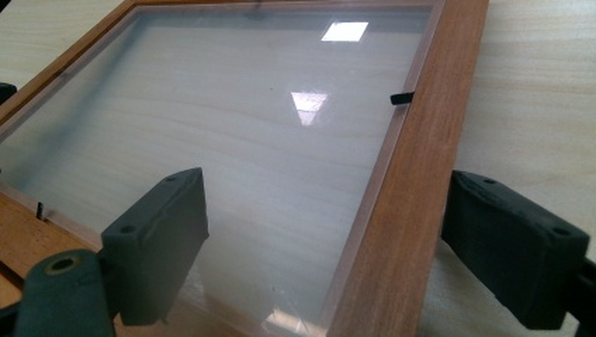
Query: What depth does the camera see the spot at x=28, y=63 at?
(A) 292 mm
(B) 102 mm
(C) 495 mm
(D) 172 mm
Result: A
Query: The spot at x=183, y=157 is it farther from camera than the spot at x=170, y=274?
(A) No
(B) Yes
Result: B
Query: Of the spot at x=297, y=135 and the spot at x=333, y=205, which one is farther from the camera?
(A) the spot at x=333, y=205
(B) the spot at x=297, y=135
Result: B
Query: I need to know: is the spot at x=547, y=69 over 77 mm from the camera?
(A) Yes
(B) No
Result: A
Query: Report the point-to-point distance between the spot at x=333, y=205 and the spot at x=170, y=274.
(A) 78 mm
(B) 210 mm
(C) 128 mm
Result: A
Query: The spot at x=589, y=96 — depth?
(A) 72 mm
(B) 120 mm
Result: B
